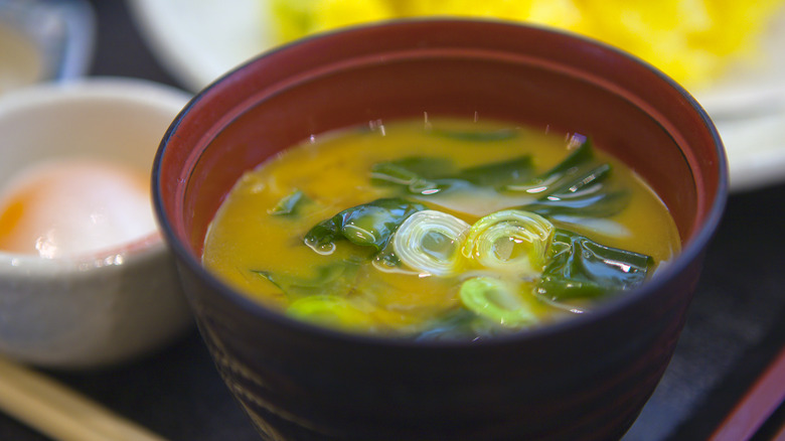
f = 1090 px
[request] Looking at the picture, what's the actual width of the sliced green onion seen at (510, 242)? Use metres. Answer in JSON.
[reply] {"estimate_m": 0.019}
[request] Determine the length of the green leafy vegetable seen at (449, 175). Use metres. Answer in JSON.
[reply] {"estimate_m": 0.039}
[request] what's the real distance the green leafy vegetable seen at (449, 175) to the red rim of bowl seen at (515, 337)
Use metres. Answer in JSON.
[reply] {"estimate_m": 0.093}
